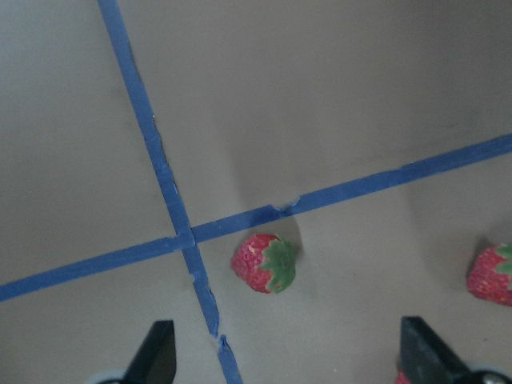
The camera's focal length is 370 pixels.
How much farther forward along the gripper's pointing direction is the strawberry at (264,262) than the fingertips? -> About 0.030 meters, forward only.
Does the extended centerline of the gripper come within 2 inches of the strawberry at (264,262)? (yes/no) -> yes
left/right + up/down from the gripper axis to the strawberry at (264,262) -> The gripper should go 0.009 meters left and 0.020 meters up.
